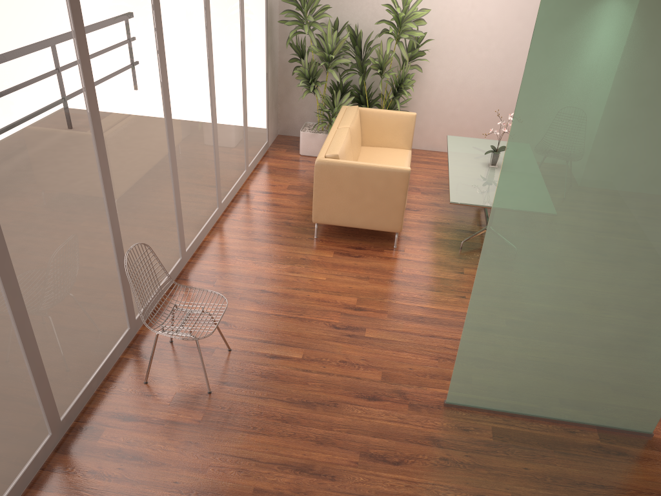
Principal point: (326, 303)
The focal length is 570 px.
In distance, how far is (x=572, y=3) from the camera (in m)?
2.40

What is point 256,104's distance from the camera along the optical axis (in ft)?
21.9

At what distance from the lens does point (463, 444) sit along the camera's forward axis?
3.52m

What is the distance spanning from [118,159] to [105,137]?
0.21m

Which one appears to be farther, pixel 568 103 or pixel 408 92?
pixel 408 92

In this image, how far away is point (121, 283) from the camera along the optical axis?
3876 mm

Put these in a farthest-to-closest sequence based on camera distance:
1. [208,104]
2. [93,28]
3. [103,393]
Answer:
[208,104], [103,393], [93,28]

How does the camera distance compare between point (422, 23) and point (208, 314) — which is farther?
point (422, 23)

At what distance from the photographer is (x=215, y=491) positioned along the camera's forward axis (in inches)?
124

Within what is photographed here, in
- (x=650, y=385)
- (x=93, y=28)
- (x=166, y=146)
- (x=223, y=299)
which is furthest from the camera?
(x=223, y=299)

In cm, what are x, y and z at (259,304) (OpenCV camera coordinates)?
(-54, 1, 462)

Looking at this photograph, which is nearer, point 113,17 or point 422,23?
point 113,17

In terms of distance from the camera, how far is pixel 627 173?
2.76 m

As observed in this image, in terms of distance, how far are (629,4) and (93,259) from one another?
3.06 m

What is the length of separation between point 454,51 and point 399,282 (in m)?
3.71

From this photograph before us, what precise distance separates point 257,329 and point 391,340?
1.03 meters

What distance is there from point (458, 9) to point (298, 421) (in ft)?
18.4

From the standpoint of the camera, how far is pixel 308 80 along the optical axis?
22.3ft

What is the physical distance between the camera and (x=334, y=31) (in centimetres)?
688

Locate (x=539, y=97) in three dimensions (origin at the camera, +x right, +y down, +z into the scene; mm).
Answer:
(983, -951, 2628)

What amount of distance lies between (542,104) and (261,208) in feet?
12.5

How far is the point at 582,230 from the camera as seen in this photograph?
2957 millimetres

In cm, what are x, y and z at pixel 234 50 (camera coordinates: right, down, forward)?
(-90, -249, 561)
